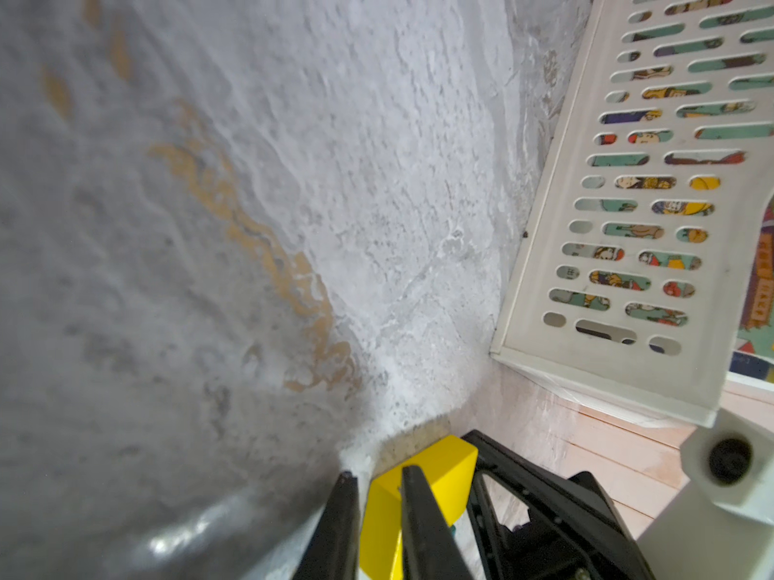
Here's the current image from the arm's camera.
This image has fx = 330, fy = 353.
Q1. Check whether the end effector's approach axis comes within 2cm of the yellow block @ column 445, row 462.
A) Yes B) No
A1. B

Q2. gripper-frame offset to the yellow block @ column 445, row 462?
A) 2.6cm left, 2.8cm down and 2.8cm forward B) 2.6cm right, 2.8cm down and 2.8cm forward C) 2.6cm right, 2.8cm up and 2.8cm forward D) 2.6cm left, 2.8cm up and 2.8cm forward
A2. B

